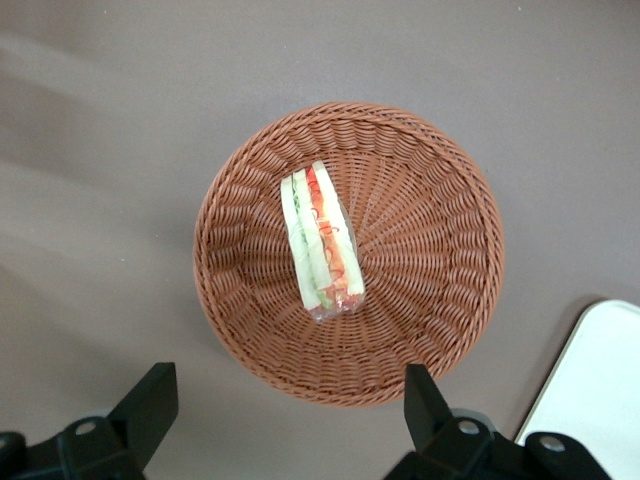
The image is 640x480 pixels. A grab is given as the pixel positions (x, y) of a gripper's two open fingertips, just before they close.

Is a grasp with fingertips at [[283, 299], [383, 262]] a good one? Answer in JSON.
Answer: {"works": true}

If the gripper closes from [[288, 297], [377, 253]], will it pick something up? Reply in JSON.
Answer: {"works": true}

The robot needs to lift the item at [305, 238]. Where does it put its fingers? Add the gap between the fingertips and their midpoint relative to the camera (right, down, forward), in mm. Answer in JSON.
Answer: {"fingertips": [[285, 271], [372, 279]], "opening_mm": 71, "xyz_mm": [5, 25, 318]}

